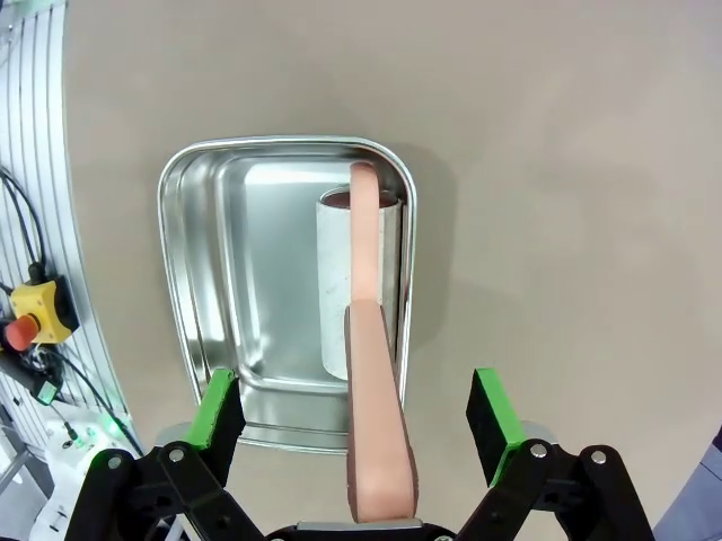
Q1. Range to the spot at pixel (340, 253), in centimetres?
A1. About 19.9 centimetres.

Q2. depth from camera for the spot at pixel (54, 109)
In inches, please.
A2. About 14.4 inches.

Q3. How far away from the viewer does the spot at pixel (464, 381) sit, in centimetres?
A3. About 27.8 centimetres.

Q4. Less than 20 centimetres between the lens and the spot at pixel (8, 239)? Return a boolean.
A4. False

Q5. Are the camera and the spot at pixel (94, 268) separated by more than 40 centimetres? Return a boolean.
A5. False

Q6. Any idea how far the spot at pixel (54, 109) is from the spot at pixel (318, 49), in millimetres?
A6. About 390 millimetres.

